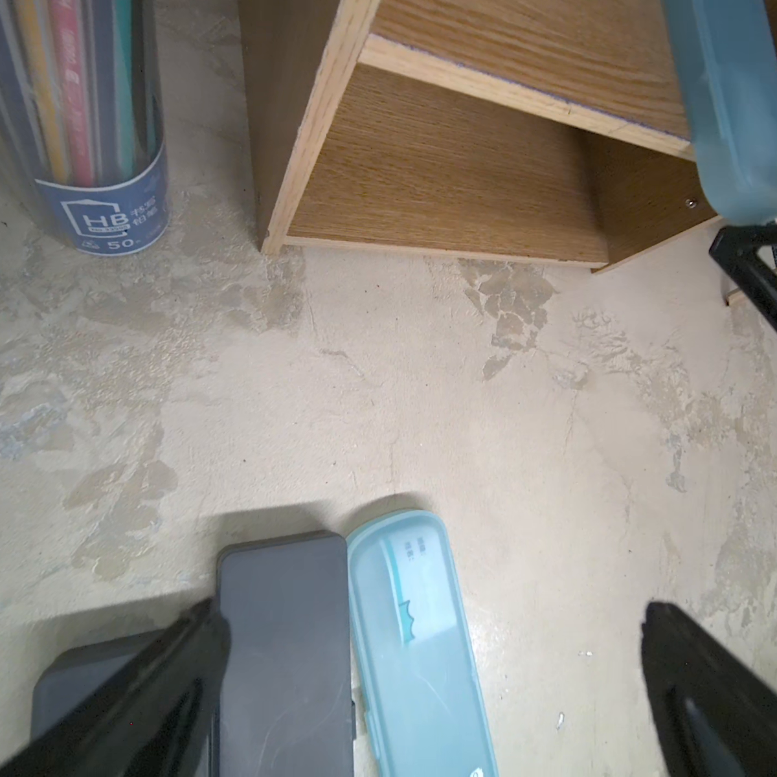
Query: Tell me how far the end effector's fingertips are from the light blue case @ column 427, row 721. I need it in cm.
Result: I estimate 22.9 centimetres.
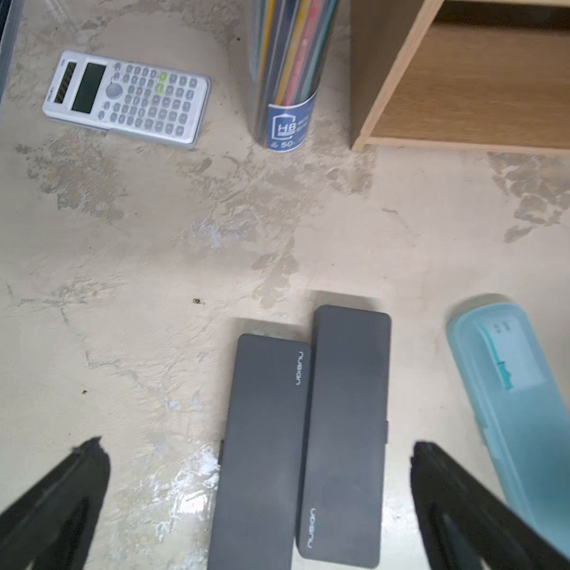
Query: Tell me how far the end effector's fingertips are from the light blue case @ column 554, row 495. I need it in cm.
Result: I estimate 33.8 centimetres.
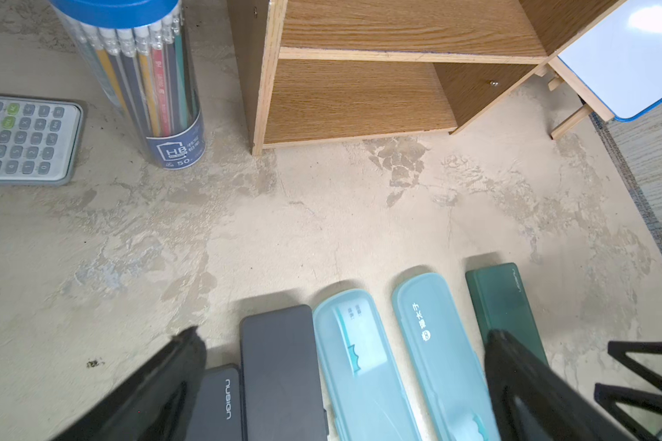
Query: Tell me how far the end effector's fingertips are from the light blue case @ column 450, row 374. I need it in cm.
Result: I estimate 29.8 centimetres.
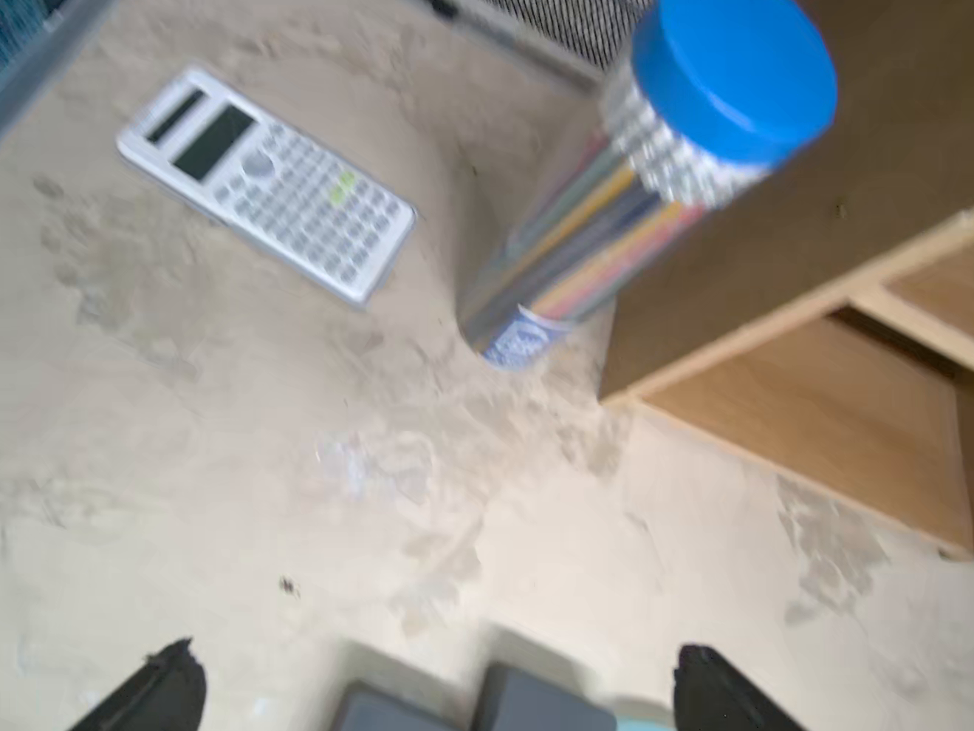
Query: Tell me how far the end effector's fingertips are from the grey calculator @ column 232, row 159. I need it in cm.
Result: I estimate 31.2 centimetres.
